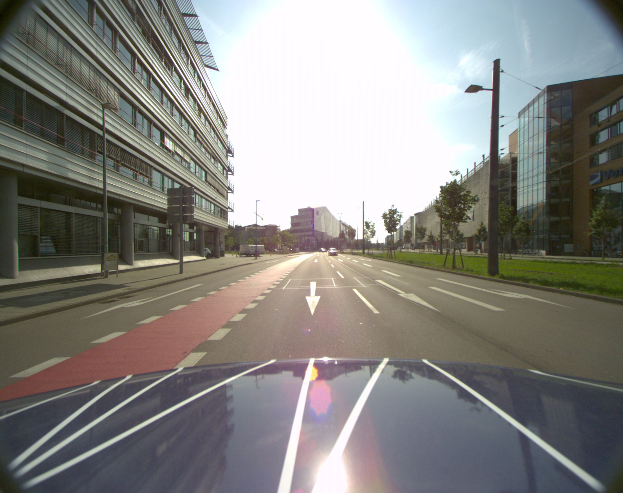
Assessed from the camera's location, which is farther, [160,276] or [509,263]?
[509,263]

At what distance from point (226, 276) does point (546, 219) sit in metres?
53.2

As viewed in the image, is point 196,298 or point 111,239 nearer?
point 196,298

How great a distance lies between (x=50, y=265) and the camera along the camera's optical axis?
9719mm

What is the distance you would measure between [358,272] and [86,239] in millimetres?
15436

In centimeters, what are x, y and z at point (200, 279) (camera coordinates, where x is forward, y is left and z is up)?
(1282, 656, -176)

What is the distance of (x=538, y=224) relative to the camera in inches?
1581

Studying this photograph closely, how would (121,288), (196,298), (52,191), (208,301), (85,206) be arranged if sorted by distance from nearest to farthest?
(208,301), (196,298), (121,288), (52,191), (85,206)

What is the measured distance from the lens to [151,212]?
653 inches

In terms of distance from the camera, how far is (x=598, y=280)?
10.3 meters

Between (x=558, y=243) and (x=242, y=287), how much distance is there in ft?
176

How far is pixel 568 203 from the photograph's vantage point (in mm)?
37988

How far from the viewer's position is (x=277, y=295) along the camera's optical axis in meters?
7.96

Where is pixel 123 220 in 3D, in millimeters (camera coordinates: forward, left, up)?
(13622, 11809, 1756)

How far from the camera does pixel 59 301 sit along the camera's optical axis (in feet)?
23.1

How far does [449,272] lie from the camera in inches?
477

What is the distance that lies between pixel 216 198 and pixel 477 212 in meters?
67.0

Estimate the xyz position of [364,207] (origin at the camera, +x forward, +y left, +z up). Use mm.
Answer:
(39330, -9352, 7468)

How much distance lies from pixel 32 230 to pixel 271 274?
10.8 metres

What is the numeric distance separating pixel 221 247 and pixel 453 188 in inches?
1367

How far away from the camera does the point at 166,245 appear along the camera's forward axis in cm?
1945

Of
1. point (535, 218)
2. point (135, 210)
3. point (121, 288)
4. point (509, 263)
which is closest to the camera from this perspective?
point (121, 288)

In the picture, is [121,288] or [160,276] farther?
[160,276]
